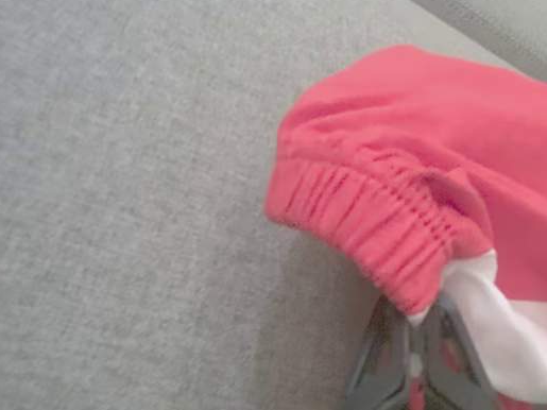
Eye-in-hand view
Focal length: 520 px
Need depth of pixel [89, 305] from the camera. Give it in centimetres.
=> Approx. 13.2 centimetres
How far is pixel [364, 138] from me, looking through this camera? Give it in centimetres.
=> Approx. 10.9 centimetres
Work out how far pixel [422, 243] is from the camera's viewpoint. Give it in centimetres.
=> Approx. 9.3 centimetres
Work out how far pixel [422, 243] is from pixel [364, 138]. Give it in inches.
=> Approx. 1.1 inches
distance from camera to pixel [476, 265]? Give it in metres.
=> Approx. 0.101 metres
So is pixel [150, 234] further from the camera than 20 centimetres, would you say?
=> No
